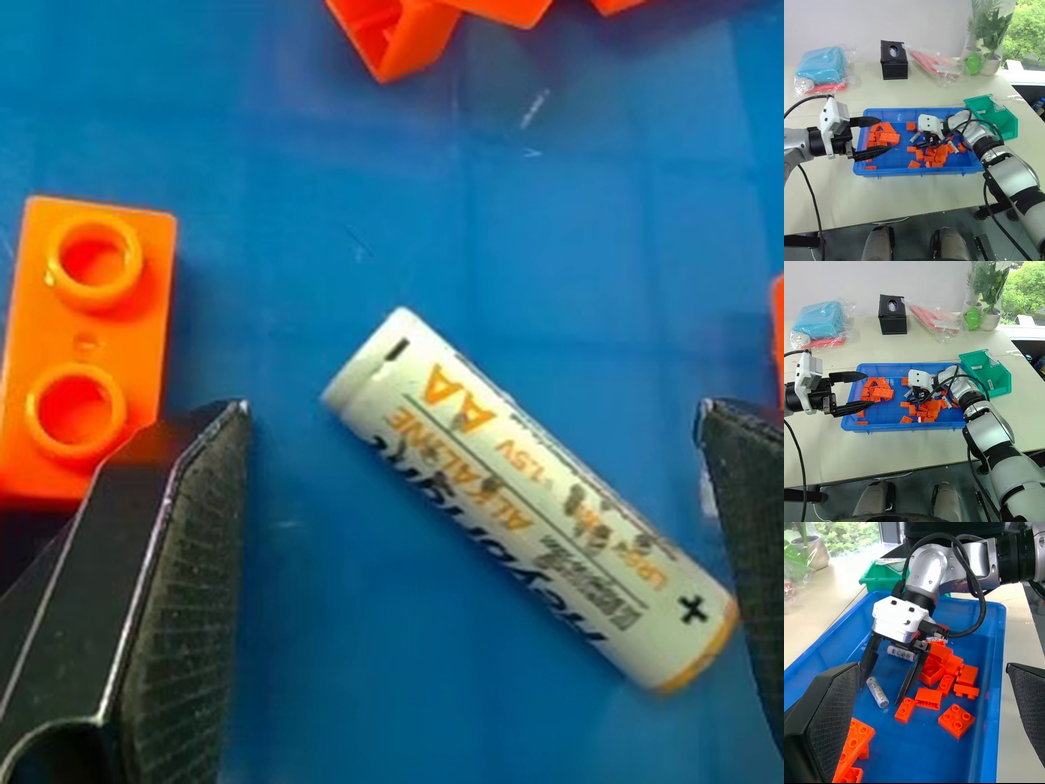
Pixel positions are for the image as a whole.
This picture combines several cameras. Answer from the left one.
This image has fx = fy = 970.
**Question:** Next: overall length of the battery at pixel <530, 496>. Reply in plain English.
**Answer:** Maybe 5.1 cm.

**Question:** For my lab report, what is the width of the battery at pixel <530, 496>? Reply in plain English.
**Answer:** About 1.4 cm.

